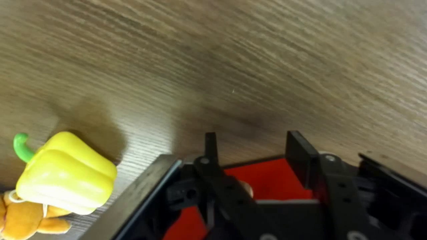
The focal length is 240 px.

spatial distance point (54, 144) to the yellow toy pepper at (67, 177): 2.4 cm
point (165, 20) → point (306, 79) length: 10.8 cm
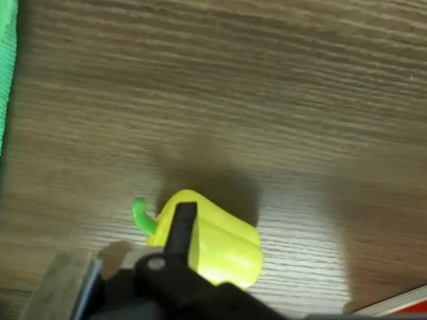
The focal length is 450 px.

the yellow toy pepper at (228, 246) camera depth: 23.0 cm
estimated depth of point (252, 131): 23.6 cm
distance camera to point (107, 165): 25.4 cm
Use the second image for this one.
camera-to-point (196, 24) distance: 21.4 cm
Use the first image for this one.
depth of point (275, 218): 8.7 cm
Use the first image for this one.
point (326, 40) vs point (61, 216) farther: point (61, 216)
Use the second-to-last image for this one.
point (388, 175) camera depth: 11.0 cm
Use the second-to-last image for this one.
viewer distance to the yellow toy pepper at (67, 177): 16.8 cm
